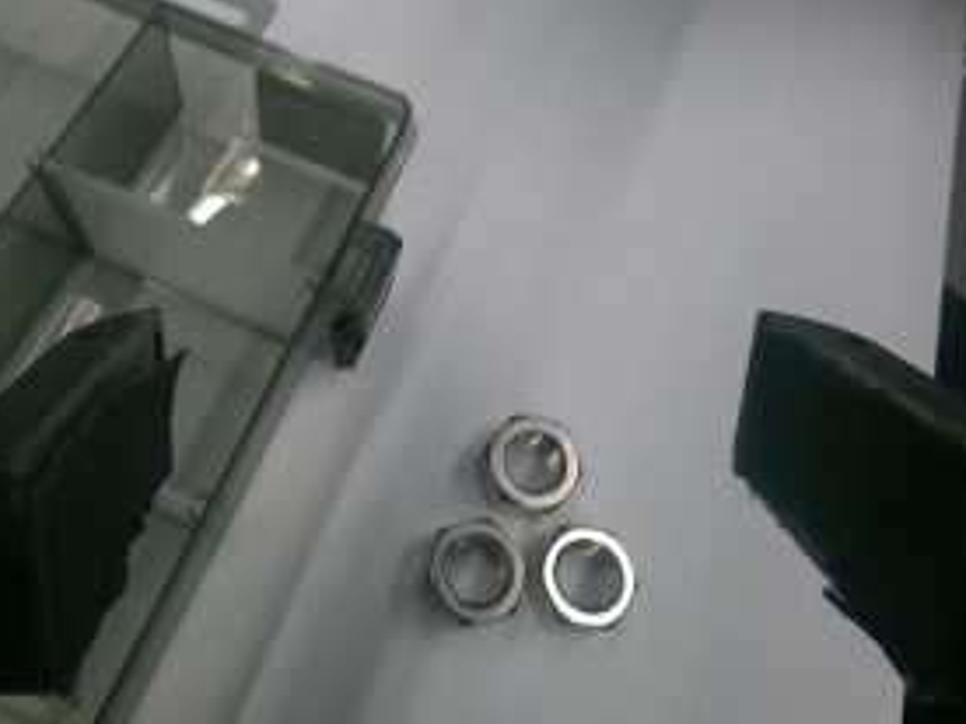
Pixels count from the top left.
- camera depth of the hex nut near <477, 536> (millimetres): 163
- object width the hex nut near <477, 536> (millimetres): 21
